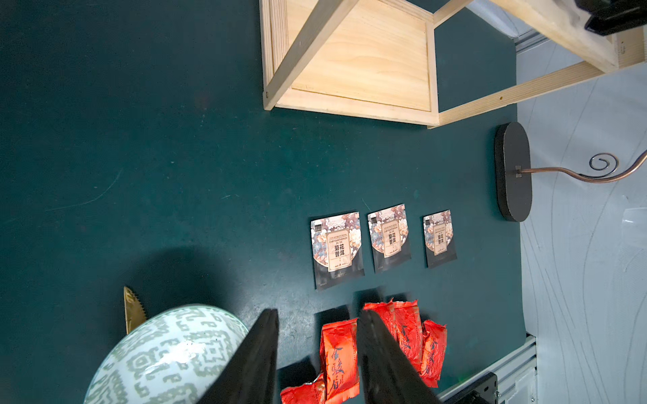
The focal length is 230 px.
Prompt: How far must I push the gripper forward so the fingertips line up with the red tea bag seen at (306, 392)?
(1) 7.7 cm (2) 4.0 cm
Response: 1

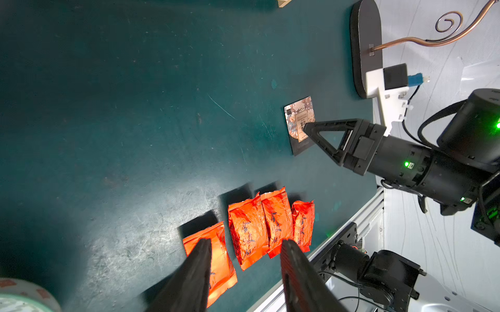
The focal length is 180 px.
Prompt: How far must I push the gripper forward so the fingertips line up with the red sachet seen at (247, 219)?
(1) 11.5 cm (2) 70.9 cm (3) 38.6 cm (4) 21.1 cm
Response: 1

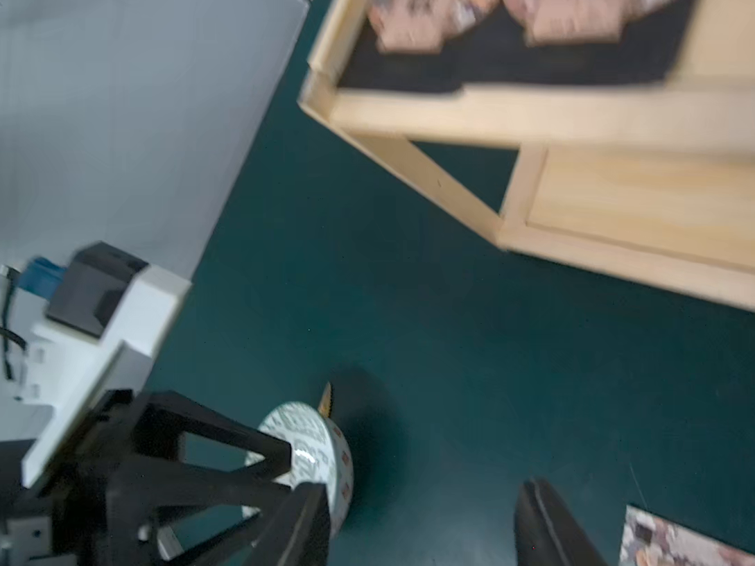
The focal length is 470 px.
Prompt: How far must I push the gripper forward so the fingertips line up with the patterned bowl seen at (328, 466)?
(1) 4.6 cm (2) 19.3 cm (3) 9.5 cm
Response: 2

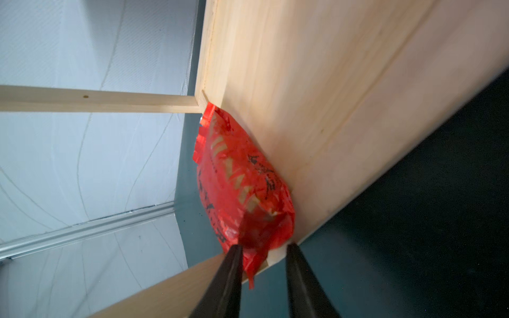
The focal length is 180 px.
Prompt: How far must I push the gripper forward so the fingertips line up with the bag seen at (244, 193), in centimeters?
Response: 0.8 cm.

